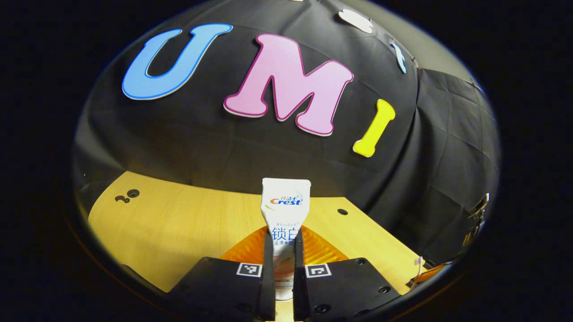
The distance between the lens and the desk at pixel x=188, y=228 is 269 millimeters.
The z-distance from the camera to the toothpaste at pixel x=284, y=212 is 127 millimeters.
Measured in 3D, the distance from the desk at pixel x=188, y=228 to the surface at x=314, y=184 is 498 millimeters.
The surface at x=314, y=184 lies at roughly 590 millimeters from the camera.
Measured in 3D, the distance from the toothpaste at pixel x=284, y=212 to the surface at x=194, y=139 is 377 millimeters.
